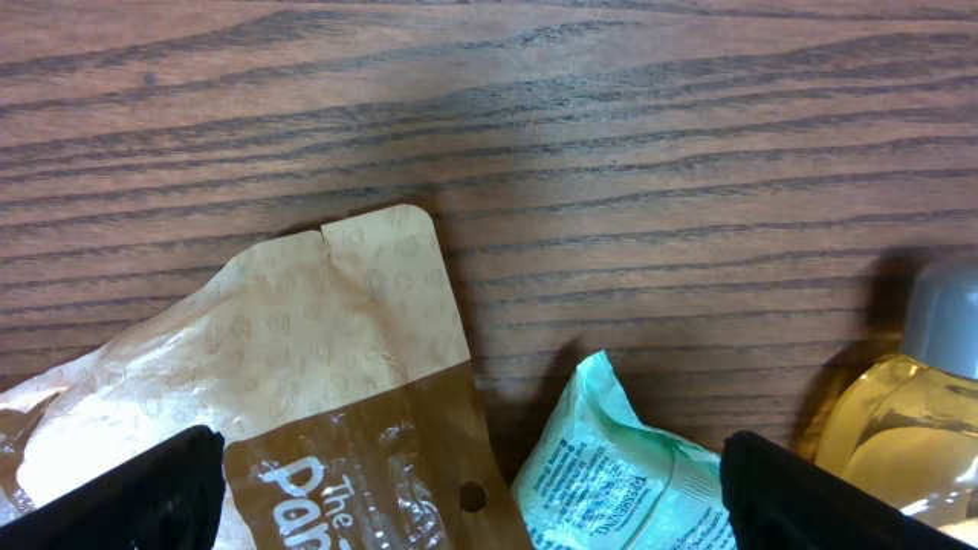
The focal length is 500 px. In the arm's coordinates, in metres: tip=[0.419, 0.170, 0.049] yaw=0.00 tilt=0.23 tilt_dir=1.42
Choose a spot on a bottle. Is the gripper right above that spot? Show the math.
Bottle: at (897, 448)
Going straight down, the gripper lands at: (479, 382)
Gap right in the picture ≈ 0.105 m
Gap up in the picture ≈ -0.014 m
Picture right, in the arm's axes = (cos(yaw), sin(yaw)) = (cos(0.00), sin(0.00)) = (1.000, 0.000)
Picture up, in the arm's axes = (-sin(yaw), cos(yaw)) = (0.000, 1.000)
Move = gap right × picture right + gap up × picture up = 0.105 × (1.000, 0.000) + (-0.014) × (0.000, 1.000) = (0.105, -0.014) m
Goal = tip + move = (0.419, 0.170) + (0.105, -0.014) = (0.524, 0.156) m
Length of the move = √(0.105² + (-0.014)²) = 0.106 m
Lined up (within 0.02 m)? 0.106 ≥ 0.02, so no
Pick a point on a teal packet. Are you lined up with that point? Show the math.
Teal packet: at (616, 486)
Going straight down, the gripper lands at: (479, 382)
Gap right in the picture ≈ 0.034 m
Gap up in the picture ≈ -0.023 m
Picture right, in the arm's axes = (cos(yaw), sin(yaw)) = (cos(0.00), sin(0.00)) = (1.000, 0.000)
Picture up, in the arm's axes = (-sin(yaw), cos(yaw)) = (0.000, 1.000)
Move = gap right × picture right + gap up × picture up = 0.034 × (1.000, 0.000) + (-0.023) × (0.000, 1.000) = (0.034, -0.023) m
Goal = tip + move = (0.419, 0.170) + (0.034, -0.023) = (0.453, 0.147) m
Length of the move = √(0.034² + (-0.023)²) = 0.041 m
Lined up (within 0.02 m)? 0.041 ≥ 0.02, so no
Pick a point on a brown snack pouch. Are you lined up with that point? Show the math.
Brown snack pouch: at (307, 356)
Going straight down, the gripper lands at: (479, 382)
Gap right in the picture ≈ -0.040 m
Gap up in the picture ≈ 0.011 m
Picture right, in the arm's axes = (cos(yaw), sin(yaw)) = (cos(0.00), sin(0.00)) = (1.000, 0.000)
Picture up, in the arm's axes = (-sin(yaw), cos(yaw)) = (0.000, 1.000)
Move = gap right × picture right + gap up × picture up = -0.040 × (1.000, 0.000) + 0.011 × (0.000, 1.000) = (-0.040, 0.011) m
Goal = tip + move = (0.419, 0.170) + (-0.040, 0.011) = (0.379, 0.181) m
Length of the move = √((-0.040)² + 0.011²) = 0.041 m
Lined up (within 0.02 m)? 0.041 ≥ 0.02, so no
